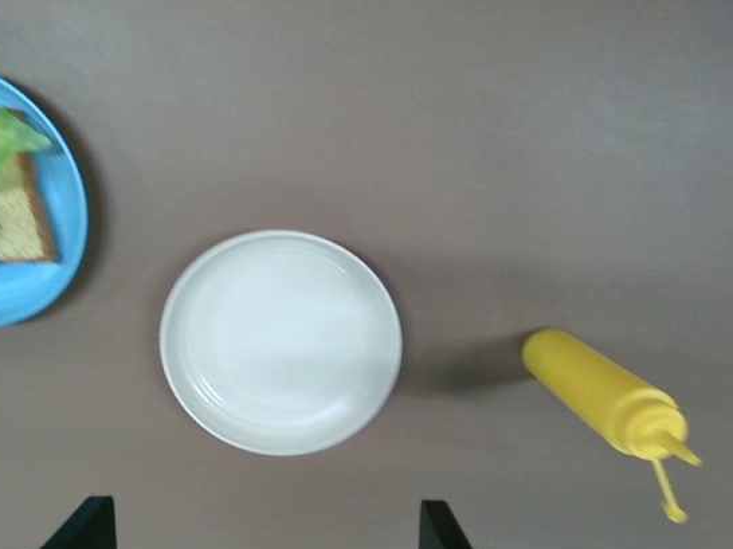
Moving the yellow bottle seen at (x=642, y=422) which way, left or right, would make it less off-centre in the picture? left
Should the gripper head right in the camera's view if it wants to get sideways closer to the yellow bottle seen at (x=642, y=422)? yes
